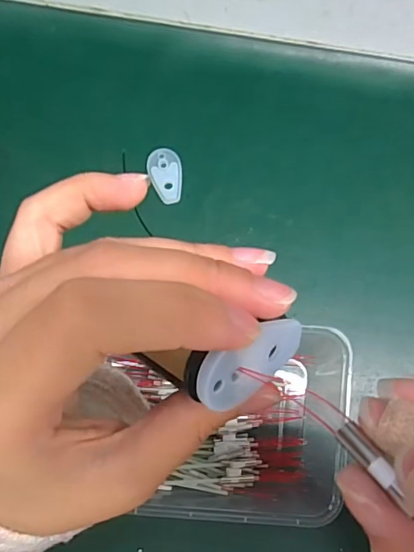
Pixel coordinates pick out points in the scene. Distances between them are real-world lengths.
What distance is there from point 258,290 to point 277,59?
291 mm

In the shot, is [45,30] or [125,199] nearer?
[125,199]

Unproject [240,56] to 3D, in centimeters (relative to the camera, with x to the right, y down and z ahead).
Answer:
(2.4, -13.8, 37.3)

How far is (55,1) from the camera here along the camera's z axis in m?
0.384

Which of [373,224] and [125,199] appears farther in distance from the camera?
[373,224]

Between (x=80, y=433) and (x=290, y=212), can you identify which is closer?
(x=80, y=433)

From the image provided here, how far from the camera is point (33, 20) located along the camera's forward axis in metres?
0.381

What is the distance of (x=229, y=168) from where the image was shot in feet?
1.170

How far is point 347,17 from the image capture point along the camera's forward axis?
373mm

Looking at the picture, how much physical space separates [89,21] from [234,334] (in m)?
0.334

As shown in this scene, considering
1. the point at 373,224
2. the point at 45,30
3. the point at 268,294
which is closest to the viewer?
the point at 268,294

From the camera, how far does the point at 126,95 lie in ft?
1.194

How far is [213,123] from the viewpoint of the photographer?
1.191ft

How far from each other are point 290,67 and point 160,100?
9.0 centimetres

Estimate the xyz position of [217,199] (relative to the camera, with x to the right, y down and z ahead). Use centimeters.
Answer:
(0.9, -4.5, 35.2)

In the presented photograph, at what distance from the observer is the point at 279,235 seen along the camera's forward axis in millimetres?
344

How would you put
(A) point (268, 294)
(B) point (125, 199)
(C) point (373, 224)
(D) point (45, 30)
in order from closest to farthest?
(A) point (268, 294) → (B) point (125, 199) → (C) point (373, 224) → (D) point (45, 30)

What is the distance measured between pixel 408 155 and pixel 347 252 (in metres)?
0.078

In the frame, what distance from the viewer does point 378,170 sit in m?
0.353

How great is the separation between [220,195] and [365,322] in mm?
129

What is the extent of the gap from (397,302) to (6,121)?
0.950 ft

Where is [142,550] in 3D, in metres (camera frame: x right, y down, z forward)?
(-0.042, 0.182, 0.292)

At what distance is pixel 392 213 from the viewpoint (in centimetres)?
34.5
